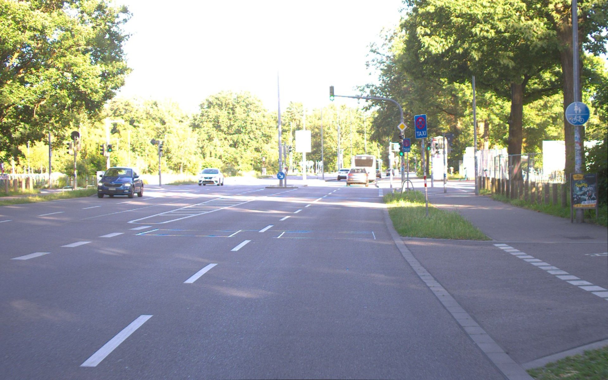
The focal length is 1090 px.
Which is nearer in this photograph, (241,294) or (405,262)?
(241,294)

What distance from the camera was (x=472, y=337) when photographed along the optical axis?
33.1 ft

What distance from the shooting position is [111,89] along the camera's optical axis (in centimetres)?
5723

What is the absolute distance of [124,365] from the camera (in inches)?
330

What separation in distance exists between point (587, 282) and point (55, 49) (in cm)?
4946

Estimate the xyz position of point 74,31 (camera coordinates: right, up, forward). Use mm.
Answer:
(-11360, 7674, 54259)

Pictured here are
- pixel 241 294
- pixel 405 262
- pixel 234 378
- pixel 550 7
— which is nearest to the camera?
pixel 234 378

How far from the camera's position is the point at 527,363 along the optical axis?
868 centimetres

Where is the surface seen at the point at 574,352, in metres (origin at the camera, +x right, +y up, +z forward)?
(2.29, -1.39, 9.12)

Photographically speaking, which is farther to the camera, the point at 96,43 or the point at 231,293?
the point at 96,43

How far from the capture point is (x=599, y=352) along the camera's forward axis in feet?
29.5

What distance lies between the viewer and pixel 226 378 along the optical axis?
26.0 ft

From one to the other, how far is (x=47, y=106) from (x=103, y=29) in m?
7.12

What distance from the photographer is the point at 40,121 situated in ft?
208

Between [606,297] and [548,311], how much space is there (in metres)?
1.51

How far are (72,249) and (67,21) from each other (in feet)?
118

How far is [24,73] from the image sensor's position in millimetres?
55748

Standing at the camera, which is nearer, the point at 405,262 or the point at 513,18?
the point at 405,262

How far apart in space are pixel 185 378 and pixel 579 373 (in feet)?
9.77

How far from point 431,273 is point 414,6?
26.8 m

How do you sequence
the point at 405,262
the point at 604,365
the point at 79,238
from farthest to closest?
1. the point at 79,238
2. the point at 405,262
3. the point at 604,365

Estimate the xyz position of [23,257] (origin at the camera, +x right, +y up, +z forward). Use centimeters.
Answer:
(-446, -114, 1735)

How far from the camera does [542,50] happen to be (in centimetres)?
4084
